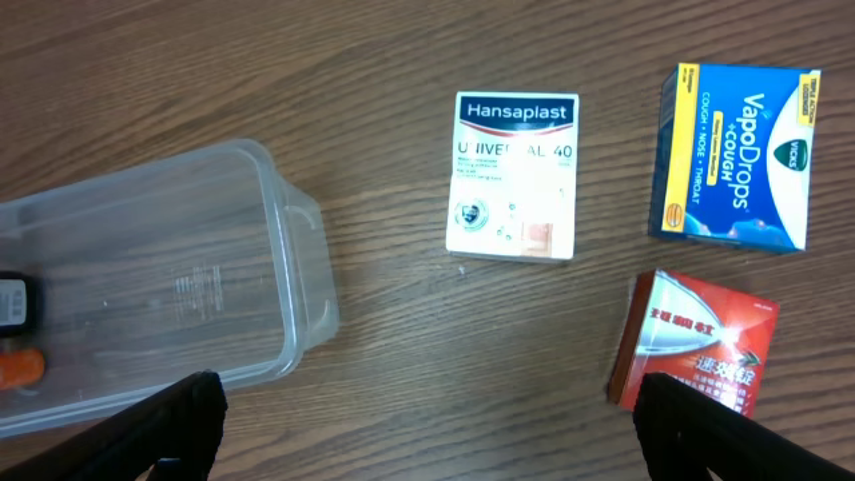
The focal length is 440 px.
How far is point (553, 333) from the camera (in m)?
0.30
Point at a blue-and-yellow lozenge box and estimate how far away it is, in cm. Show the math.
Pixel: (738, 118)
Edges: (727, 242), (742, 65)
Size in pixels = √((742 − 727)² + (242 − 65)²) = 178 px
True size ≈ 11.4 cm
Distance = focal length × true size ÷ size in pixels = 440 × 11.4 ÷ 178 = 28.2 cm
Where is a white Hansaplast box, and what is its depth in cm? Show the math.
Pixel: (512, 202)
Edges: (509, 258), (515, 93)
Size in pixels = √((515 − 509)² + (258 − 93)²) = 165 px
True size ≈ 10.9 cm
Distance = focal length × true size ÷ size in pixels = 440 × 10.9 ÷ 165 = 29.1 cm
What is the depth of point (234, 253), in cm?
33.9
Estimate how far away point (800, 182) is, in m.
0.26
